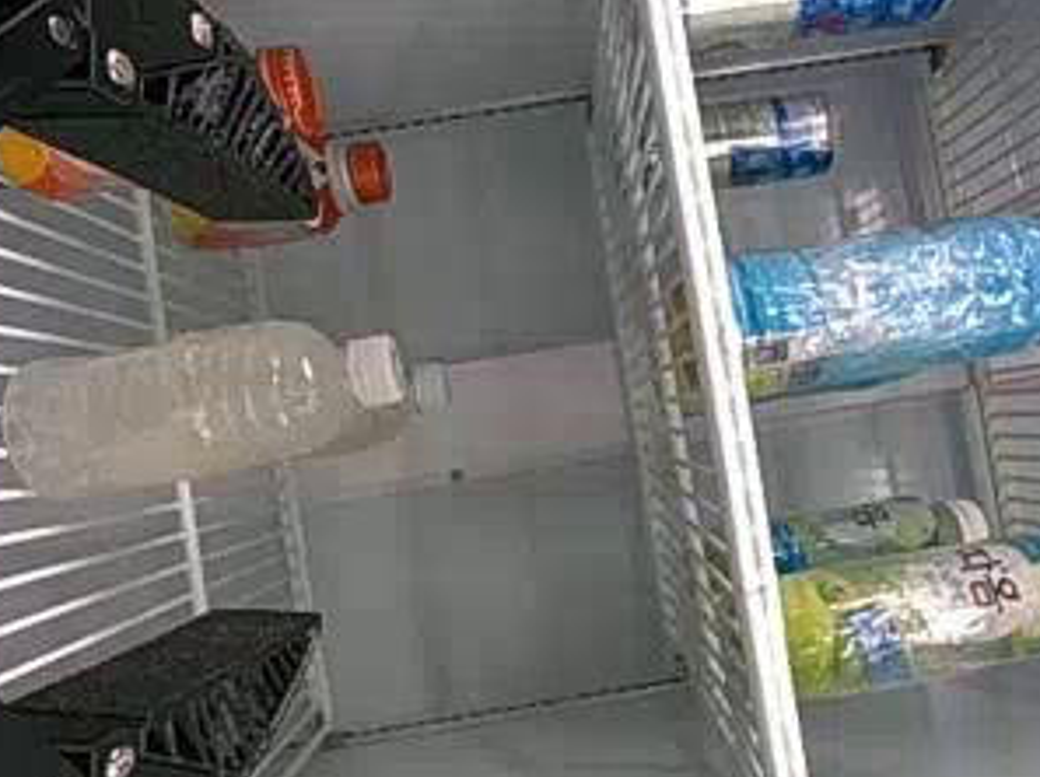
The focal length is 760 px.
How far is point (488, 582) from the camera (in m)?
0.611
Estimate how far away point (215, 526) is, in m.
0.466
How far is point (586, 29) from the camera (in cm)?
50.6
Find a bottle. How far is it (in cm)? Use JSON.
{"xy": [218, 404], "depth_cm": 30.2}
